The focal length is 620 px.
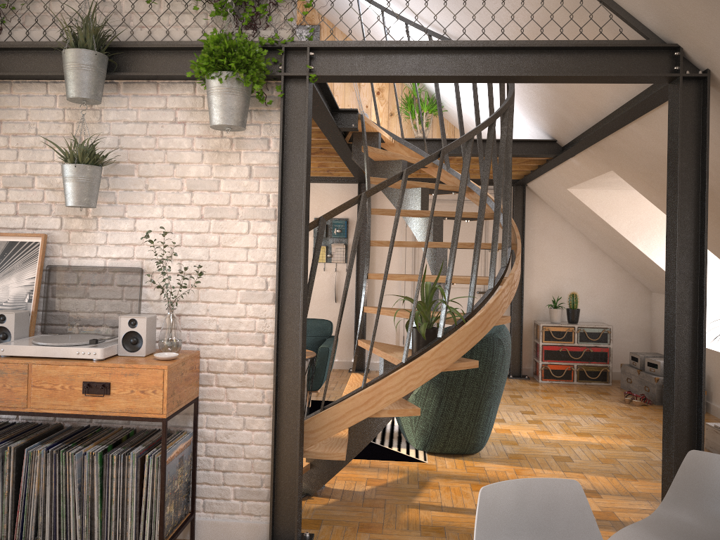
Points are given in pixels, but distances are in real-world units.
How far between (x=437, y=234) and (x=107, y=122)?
232 cm

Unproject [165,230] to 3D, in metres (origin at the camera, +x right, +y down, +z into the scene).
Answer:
(-1.01, -0.07, 3.22)

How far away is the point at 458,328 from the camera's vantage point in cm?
349

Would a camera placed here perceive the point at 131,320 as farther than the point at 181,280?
No

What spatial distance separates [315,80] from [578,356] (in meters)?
5.46

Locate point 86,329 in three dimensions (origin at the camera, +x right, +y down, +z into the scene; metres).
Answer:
(-1.41, 0.44, 3.21)

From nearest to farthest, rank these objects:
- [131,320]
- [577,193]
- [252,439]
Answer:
[131,320]
[252,439]
[577,193]

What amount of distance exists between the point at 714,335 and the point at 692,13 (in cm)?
467

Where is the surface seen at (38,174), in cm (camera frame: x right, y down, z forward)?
(-169, -37, 328)

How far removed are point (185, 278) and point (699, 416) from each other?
254 cm

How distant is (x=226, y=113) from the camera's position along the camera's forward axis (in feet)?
9.64

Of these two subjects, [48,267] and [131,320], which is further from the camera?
[48,267]

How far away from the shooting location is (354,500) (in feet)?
12.2

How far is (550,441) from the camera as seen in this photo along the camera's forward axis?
5.01m

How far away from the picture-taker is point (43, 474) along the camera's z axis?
2.79 metres

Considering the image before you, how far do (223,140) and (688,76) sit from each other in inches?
89.8

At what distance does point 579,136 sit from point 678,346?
2336 millimetres

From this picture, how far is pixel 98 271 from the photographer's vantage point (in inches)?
127

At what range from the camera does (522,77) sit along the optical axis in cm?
303

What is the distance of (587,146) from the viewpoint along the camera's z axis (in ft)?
15.9

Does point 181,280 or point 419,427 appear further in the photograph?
point 419,427

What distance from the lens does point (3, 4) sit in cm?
324

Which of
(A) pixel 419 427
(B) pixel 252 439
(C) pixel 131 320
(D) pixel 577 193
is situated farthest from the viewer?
(D) pixel 577 193
